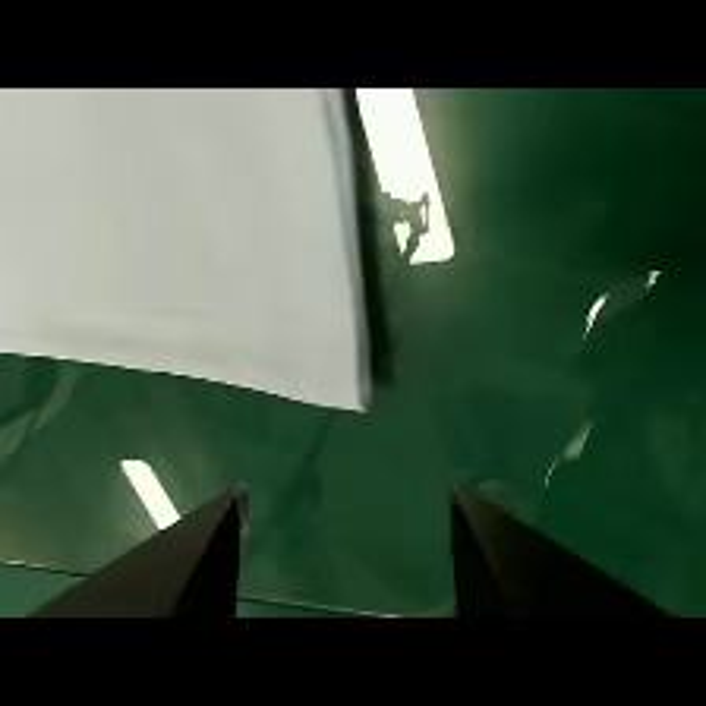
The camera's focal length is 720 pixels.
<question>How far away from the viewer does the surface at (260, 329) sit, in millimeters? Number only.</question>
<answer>238</answer>
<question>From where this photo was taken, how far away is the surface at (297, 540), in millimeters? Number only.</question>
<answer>298</answer>
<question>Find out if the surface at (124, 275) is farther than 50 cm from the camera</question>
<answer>nope</answer>
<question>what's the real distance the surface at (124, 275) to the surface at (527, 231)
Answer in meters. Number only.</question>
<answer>0.134</answer>
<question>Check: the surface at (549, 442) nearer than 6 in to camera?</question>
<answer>nope</answer>
